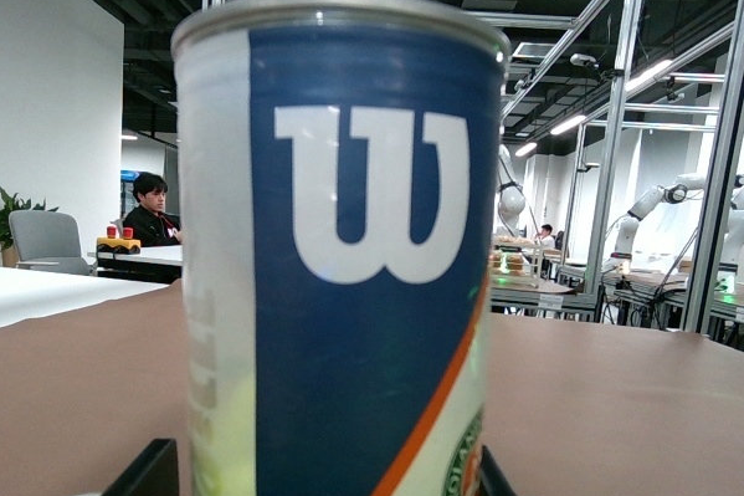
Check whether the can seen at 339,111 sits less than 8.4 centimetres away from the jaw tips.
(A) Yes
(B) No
B
